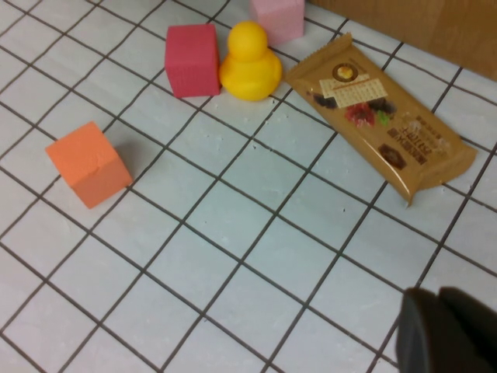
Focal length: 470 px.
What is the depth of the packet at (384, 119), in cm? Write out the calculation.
Actual size ~ 13.2 cm
Opposite edges: (316, 51), (446, 181)
Size in pixels = sqrt((446 - 316)**2 + (181 - 51)**2) = 184 px
Depth = focal length * actual size / size in pixels = 470 * 13.2 / 184 = 33.7 cm
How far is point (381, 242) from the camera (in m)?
0.298
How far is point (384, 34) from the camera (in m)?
0.377
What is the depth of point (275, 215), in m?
0.311
